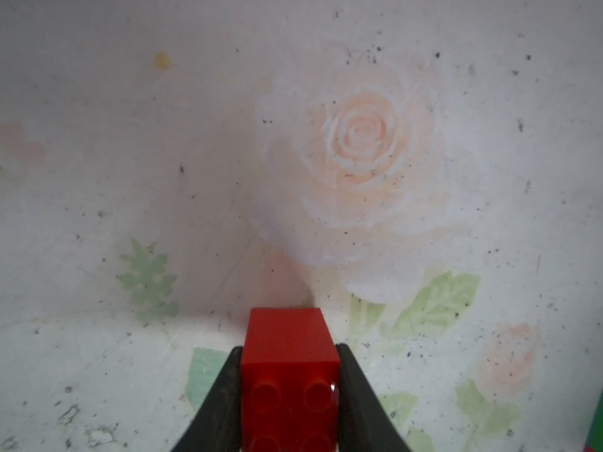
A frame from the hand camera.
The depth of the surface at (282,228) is 11.8 cm.
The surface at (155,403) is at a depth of 11.7 cm.
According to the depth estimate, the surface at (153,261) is 10.7 cm from the camera.
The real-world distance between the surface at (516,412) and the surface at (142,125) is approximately 25.7 cm.
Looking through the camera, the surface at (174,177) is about 10.4 cm away.
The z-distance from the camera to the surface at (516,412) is 16.8 cm.
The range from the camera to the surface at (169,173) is 10.3 cm.
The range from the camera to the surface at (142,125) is 9.9 cm.
